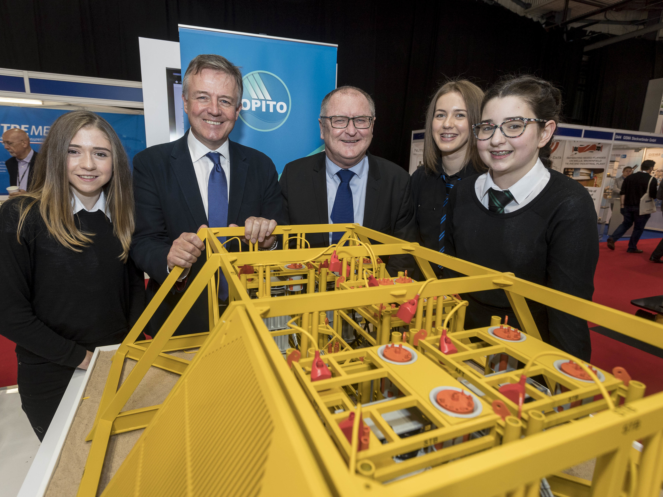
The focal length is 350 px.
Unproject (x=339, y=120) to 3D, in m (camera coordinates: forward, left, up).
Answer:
(2.32, -0.05, 0.84)

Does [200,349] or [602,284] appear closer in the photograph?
[200,349]

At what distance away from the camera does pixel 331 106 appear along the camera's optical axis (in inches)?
92.6

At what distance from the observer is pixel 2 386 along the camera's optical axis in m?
3.06

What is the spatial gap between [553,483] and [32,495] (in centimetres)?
152

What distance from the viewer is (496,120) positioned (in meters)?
1.60

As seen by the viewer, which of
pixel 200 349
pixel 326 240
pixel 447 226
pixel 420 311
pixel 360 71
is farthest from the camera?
pixel 360 71

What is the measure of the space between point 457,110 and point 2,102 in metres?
7.06

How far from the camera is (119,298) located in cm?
179

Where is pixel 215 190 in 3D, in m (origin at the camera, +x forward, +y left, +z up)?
(2.23, 0.75, 0.37)

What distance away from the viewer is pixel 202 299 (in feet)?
7.49

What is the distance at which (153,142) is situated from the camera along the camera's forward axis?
3.01 meters

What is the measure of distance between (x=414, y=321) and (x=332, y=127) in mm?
1500

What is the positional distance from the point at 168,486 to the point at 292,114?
2.93 m

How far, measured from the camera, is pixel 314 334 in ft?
3.78

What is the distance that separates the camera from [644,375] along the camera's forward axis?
3.62 metres

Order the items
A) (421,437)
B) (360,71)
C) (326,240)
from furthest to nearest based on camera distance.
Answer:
1. (360,71)
2. (326,240)
3. (421,437)

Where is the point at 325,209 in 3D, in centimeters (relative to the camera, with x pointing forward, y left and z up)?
(251, 5, 28)

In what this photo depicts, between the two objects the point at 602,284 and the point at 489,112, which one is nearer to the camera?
the point at 489,112

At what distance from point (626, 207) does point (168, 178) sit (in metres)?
11.2

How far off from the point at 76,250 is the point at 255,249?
88 centimetres

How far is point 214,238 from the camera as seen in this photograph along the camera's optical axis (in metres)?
1.64

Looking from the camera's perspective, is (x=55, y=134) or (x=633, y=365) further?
(x=633, y=365)
